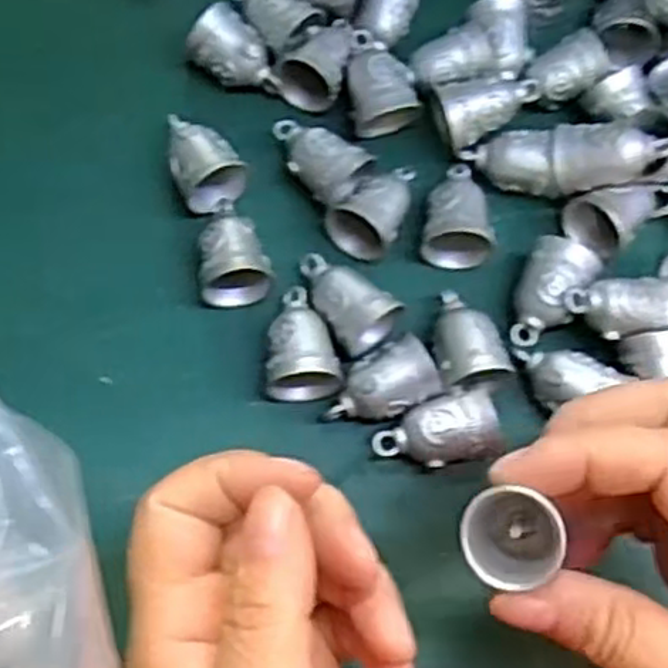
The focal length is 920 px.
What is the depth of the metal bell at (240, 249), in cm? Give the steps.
Opposite edges: (229, 203), (228, 308)
Real span ~ 3.6 cm
Span in the image = sqrt((229 - 228)**2 + (308 - 203)**2) = 105 px
Distance = focal length * real span / span in the image = 920 * 3.6 / 105 = 31.5 cm
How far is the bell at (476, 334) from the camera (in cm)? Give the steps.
Opposite edges: (452, 290), (452, 386)
Real span ~ 3.2 cm
Span in the image = 386 - 290 = 96 px
Distance = focal length * real span / span in the image = 920 * 3.2 / 96 = 30.7 cm
